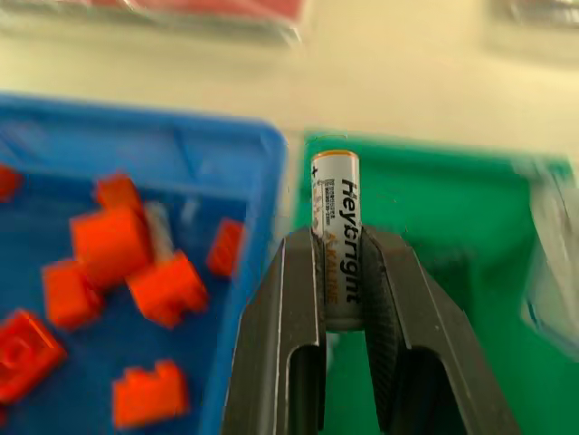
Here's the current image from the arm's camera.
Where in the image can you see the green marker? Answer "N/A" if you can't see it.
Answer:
N/A
Locate a silver-grey battery with one point. Answer "N/A" if you can't see it.
Answer:
(335, 237)
